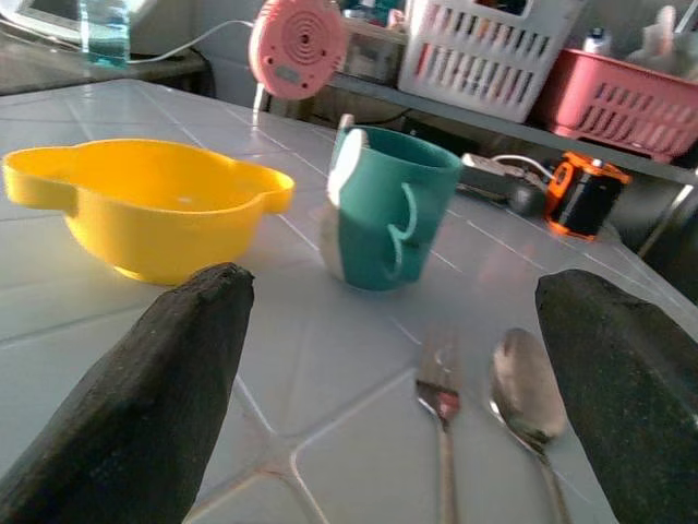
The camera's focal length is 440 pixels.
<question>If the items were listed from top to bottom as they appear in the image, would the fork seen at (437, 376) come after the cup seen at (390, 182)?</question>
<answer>yes</answer>
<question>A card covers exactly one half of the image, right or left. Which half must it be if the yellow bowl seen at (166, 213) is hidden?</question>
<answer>left</answer>
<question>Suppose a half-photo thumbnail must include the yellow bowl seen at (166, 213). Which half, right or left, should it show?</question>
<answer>left</answer>
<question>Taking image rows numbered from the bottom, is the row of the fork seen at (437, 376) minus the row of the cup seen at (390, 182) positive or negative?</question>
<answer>negative</answer>
